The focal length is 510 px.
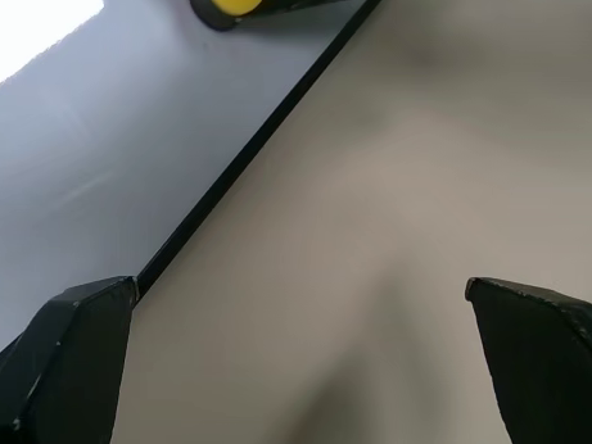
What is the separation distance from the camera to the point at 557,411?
0.075m

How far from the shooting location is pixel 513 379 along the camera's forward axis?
88 millimetres

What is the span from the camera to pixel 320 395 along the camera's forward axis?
138 mm

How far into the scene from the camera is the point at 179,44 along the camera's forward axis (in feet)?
0.526

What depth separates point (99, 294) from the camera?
0.265 feet

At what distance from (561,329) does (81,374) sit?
7.0 centimetres

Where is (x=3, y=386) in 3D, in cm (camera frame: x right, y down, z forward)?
(-3.6, 2.0, 5.8)

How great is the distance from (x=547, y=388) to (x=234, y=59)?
135mm

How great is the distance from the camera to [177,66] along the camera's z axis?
6.24 inches

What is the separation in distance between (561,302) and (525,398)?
0.69 inches

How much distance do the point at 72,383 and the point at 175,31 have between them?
0.125m

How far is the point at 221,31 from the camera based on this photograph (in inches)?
6.62

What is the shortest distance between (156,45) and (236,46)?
0.028m

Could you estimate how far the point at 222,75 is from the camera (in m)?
0.166

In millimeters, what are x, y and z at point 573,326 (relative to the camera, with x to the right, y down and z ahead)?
(39, 15, 73)

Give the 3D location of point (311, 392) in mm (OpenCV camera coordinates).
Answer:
(4, 47, 137)

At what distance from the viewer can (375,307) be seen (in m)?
0.154
